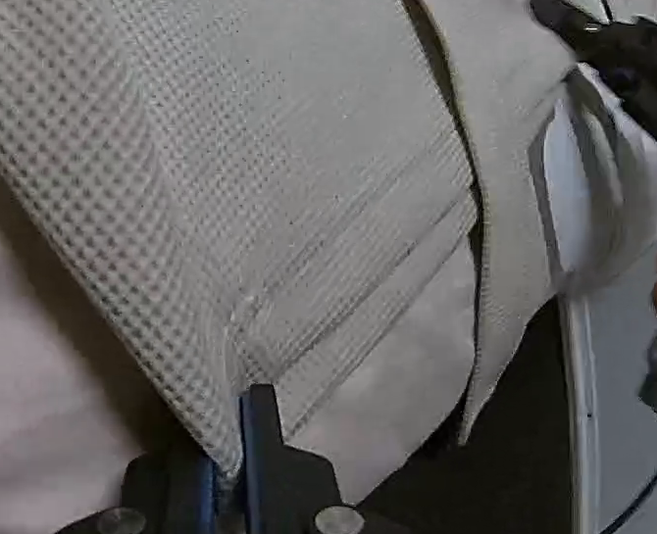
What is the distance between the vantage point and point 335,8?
148mm

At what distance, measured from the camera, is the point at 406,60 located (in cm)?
16.9

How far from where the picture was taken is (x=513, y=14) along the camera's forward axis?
0.796 ft

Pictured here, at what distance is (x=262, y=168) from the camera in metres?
0.122

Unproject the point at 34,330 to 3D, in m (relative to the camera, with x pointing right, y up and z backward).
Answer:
(-0.048, -0.011, -0.090)

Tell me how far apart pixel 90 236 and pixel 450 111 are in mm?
135

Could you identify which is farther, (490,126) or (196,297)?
(490,126)

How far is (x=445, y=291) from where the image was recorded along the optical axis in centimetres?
17.8

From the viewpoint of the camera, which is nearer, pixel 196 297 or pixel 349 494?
pixel 196 297

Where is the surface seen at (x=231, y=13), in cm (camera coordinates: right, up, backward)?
(-2.0, 5.6, -12.2)

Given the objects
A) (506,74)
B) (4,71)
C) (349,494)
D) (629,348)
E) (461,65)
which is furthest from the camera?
(629,348)

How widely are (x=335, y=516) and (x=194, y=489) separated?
23mm

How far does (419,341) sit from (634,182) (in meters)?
0.250

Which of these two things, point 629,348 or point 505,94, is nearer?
point 505,94

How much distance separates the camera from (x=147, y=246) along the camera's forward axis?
8.4 centimetres

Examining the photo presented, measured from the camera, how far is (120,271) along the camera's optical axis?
0.268 ft

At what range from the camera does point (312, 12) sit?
0.141m

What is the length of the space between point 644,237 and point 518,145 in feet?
0.687

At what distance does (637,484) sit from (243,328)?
540mm

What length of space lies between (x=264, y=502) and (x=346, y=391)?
0.063 m

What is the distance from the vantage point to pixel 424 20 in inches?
7.18

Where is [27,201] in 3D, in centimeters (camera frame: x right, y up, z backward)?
(-4.1, 0.9, -7.4)

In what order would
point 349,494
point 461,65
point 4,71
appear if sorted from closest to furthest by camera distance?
point 4,71
point 349,494
point 461,65
